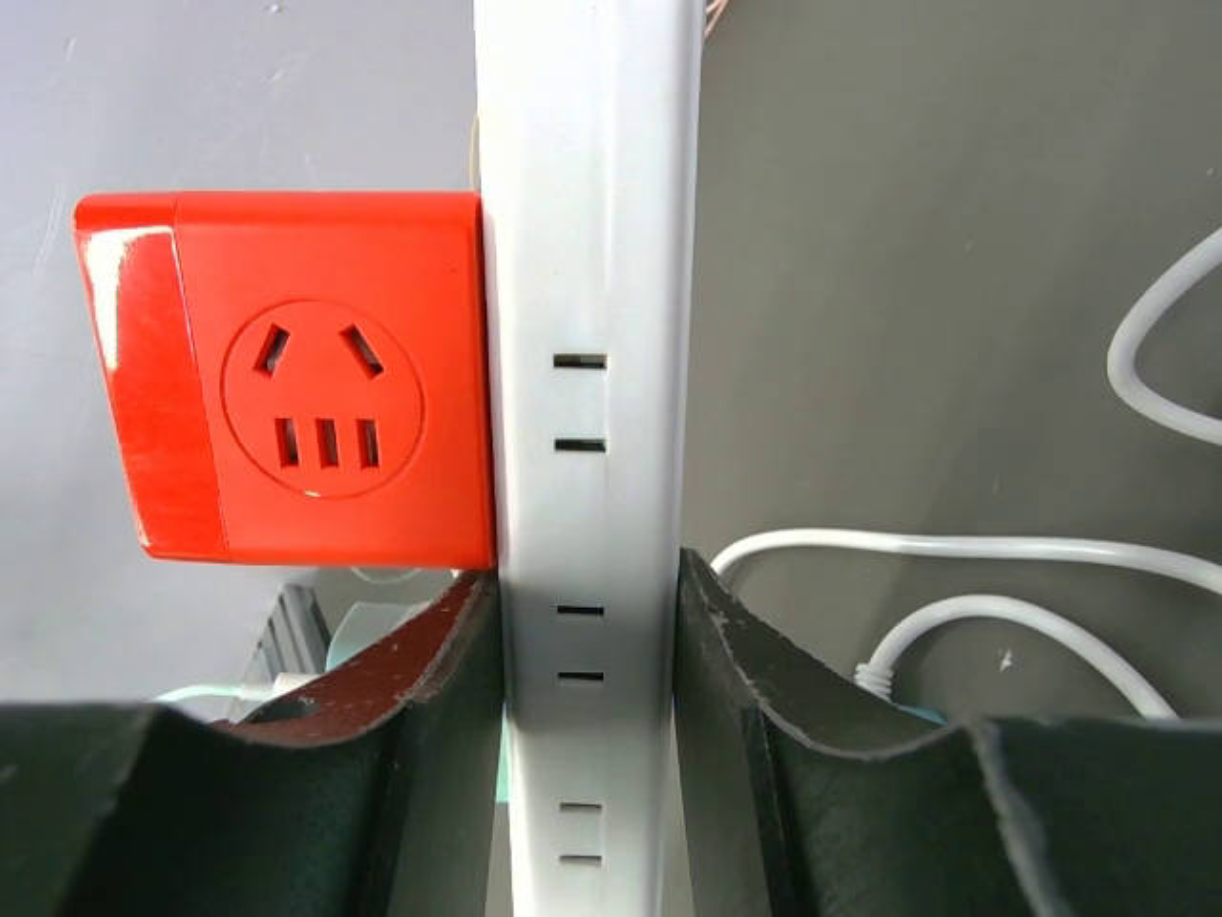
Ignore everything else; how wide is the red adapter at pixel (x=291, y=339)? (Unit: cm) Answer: About 6.0 centimetres across.
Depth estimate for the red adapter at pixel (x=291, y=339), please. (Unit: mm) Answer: That's 113 millimetres.
